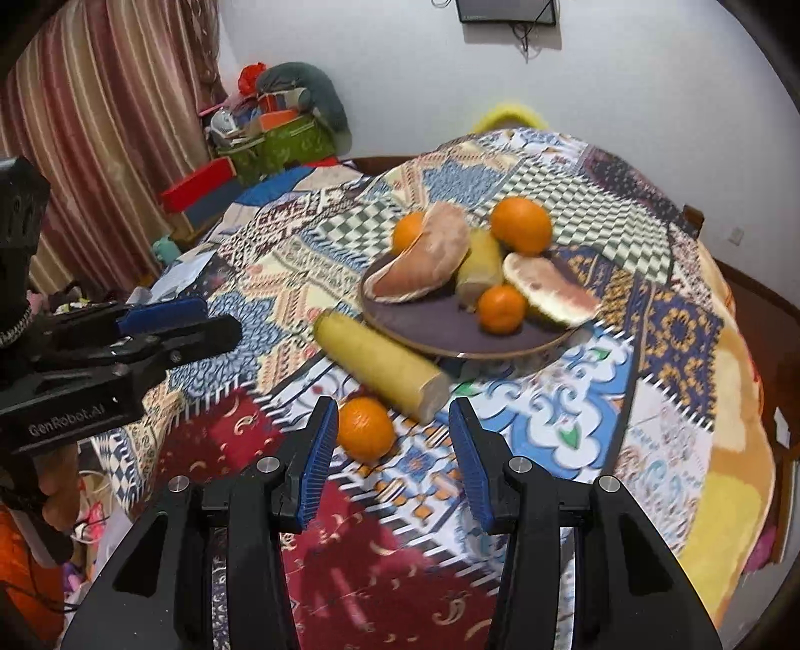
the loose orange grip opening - 3.8 cm
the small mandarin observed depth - 19.9 cm
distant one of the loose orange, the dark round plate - the dark round plate
